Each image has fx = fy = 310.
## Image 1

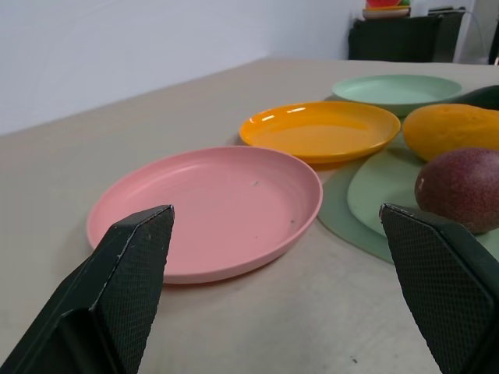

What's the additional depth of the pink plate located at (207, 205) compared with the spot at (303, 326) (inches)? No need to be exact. That's about 4 inches.
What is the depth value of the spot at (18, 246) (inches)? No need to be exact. It's 10 inches away.
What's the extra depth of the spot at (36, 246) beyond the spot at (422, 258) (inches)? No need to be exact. That's about 7 inches.
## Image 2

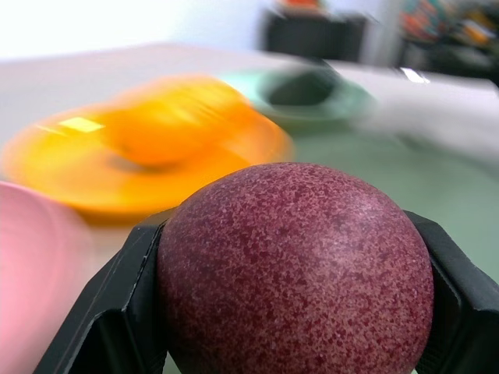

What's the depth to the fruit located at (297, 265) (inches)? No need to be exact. I'd say 2 inches.
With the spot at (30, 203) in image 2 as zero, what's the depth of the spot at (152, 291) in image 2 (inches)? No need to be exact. That's about -4 inches.
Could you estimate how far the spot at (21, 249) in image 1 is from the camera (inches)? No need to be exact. Roughly 10 inches.
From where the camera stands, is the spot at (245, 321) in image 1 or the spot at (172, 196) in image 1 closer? It looks like the spot at (245, 321) in image 1 is nearer.
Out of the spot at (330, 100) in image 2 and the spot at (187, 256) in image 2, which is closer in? The spot at (187, 256) in image 2 is closer.
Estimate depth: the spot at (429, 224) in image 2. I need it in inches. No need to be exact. That's 3 inches.
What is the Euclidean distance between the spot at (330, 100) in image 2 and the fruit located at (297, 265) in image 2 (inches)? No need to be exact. Roughly 13 inches in a straight line.
